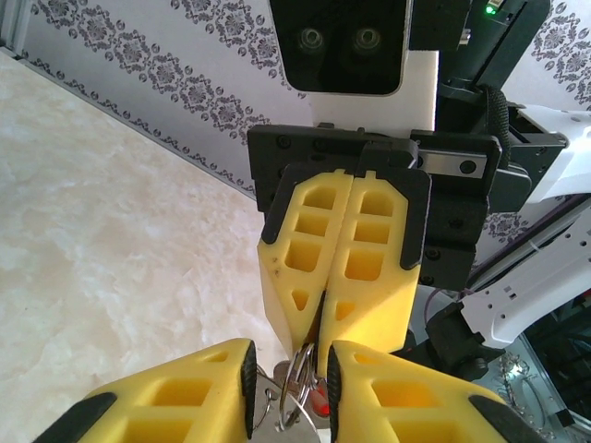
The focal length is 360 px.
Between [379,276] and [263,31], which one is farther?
[263,31]

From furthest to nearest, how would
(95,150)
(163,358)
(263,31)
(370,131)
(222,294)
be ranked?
(263,31), (95,150), (222,294), (163,358), (370,131)

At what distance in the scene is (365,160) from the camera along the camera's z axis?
132mm

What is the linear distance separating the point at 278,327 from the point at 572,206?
0.825 meters

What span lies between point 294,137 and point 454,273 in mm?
93

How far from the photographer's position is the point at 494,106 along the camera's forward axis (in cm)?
20.4

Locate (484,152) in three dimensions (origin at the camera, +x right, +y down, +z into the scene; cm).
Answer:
(7.7, -2.8, 14.3)

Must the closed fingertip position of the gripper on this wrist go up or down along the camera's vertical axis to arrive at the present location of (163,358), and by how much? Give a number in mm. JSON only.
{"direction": "down", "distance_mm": 96}

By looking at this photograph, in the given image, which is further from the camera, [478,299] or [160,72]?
[160,72]

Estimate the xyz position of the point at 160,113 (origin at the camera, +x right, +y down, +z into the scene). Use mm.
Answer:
(-232, -199, 651)

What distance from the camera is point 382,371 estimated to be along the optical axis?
73 mm

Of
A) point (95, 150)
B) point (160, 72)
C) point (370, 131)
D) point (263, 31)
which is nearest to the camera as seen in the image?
point (370, 131)

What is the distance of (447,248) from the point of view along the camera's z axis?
15.6cm

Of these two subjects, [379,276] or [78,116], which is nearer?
[379,276]

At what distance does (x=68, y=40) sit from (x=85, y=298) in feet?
1.549

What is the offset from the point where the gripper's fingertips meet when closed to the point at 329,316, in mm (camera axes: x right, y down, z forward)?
(10, -9, 6)

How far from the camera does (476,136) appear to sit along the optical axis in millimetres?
147

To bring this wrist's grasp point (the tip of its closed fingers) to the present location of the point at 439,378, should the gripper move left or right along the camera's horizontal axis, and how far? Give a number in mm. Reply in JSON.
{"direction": "right", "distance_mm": 28}

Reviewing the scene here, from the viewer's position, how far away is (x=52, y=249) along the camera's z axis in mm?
357

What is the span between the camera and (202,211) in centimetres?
53.7

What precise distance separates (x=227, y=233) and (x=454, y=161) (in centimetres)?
42.5

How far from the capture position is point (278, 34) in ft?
0.388

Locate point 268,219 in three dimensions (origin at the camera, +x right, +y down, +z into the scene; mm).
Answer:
(-7, -2, 123)

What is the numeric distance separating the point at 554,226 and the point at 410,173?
78.1 centimetres

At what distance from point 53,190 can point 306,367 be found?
1.366 feet

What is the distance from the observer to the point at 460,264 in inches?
6.21

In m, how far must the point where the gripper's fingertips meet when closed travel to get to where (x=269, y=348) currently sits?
0.360
